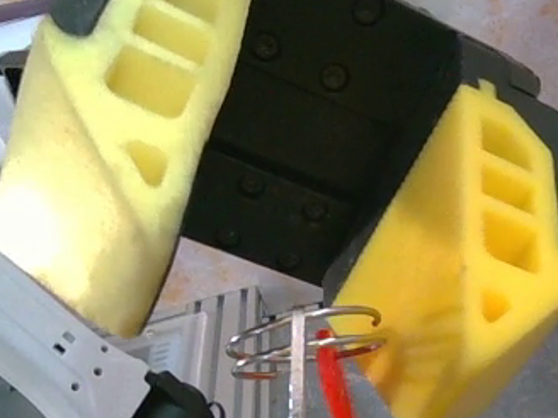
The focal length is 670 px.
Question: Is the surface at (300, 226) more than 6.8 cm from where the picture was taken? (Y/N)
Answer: Y.

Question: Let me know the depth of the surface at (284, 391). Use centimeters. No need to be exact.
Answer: 63 cm.

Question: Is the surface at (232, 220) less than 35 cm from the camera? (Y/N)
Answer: Y.

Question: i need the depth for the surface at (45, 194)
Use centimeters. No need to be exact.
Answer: 9 cm.

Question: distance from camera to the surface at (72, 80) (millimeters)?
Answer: 85 mm.

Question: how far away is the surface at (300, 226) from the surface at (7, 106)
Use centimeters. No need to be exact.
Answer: 17 cm.

